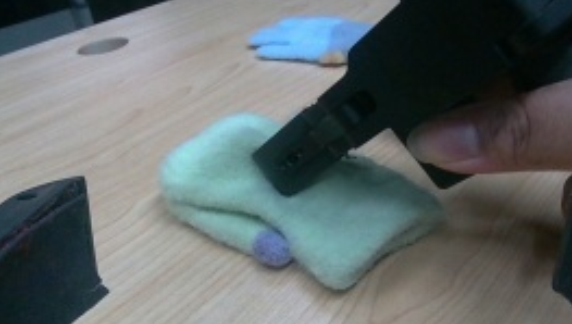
Input: Can you tell if the fuzzy pale-green mitten located at [299, 201] is more than 330 millimeters away from the camera? Format: JSON
Output: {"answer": false}
Input: Can you tell if point [568, 3] is more than 150 millimeters away from the camera? Format: JSON
Output: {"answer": false}
Input: Can you tell if point [357, 227] is more than 100 millimeters away from the camera? Format: JSON
Output: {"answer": true}
Input: Can you tell if point [238, 242] is more than 400 millimeters away from the camera? Format: JSON
Output: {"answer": false}
Input: Can you tell if point [25, 57] is more than 1000 millimeters away from the camera? Format: JSON
Output: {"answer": false}
